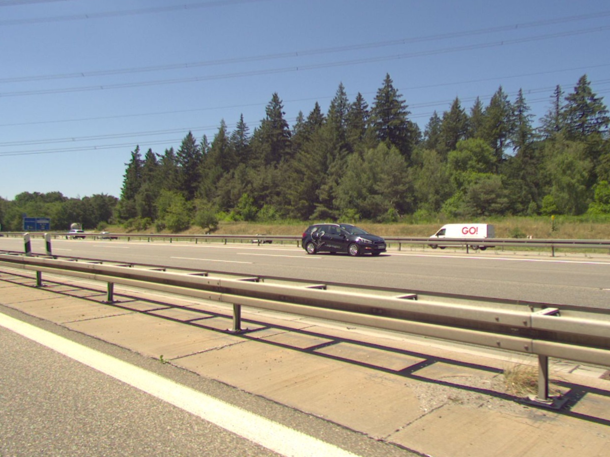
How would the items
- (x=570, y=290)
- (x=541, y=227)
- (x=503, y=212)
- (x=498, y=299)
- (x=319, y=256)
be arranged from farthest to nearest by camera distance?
(x=503, y=212), (x=541, y=227), (x=319, y=256), (x=570, y=290), (x=498, y=299)

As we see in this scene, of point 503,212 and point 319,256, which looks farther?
point 503,212

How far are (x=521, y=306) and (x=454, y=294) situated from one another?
1.68 metres

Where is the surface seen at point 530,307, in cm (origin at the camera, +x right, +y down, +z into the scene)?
(386, 131, 845)

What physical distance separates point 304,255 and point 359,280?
438 inches

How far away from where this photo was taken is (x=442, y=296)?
9642mm

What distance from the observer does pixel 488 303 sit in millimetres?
8873

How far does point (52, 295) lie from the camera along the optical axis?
10.9 metres

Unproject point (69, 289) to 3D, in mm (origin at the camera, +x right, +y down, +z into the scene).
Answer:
(-5530, 1403, 11822)

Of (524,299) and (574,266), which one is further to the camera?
(574,266)

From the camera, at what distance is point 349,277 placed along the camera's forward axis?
13506 mm

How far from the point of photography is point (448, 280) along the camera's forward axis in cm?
1240

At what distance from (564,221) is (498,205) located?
14.2 metres

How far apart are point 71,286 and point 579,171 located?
66690 millimetres

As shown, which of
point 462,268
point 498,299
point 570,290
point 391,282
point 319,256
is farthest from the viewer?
point 319,256

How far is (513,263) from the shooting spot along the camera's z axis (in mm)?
17351

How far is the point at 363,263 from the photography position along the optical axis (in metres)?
18.4

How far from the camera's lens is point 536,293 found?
9962 mm

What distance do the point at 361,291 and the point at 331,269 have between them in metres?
5.08

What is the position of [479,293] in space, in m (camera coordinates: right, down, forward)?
(3.62, 1.30, 10.21)

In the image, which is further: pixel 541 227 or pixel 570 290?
pixel 541 227

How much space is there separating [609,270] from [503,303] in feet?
25.3

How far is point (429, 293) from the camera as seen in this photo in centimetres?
1013
